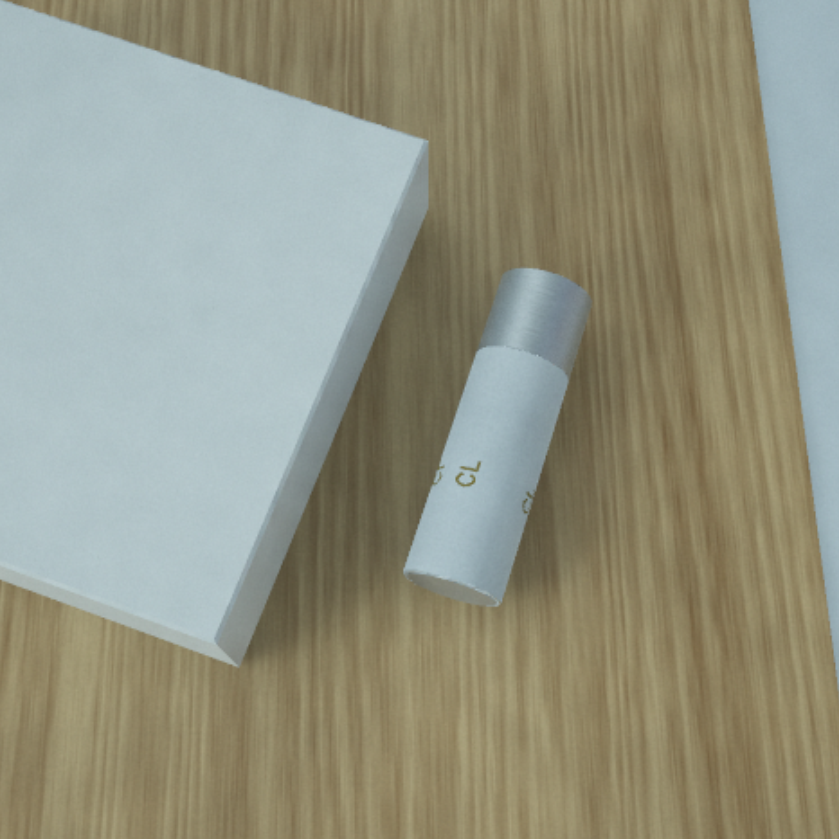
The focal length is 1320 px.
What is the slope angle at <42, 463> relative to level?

0°.

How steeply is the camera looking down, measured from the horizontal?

72°.

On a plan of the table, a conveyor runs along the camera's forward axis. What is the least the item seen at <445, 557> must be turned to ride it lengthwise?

19°.

